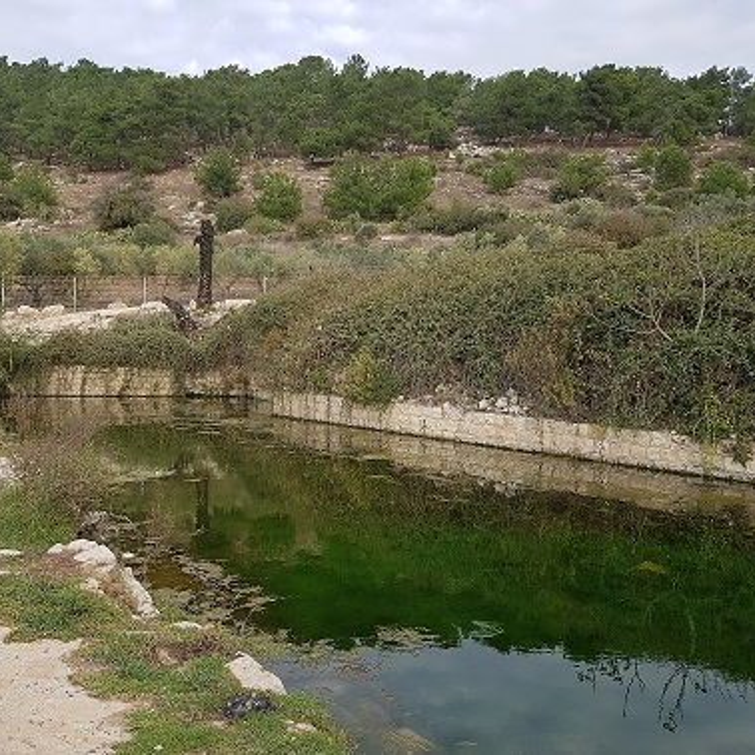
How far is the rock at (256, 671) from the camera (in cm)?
362.0
